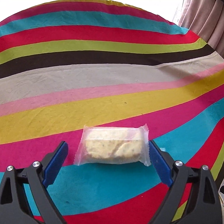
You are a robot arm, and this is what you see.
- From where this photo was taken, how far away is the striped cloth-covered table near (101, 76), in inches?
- 7.5 inches
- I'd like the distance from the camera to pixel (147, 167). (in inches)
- 4.9 inches
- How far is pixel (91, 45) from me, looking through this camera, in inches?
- 8.5 inches
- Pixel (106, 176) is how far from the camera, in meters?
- 0.109 meters
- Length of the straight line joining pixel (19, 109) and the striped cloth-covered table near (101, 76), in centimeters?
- 15.7 centimeters
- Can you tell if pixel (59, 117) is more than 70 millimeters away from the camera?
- Yep
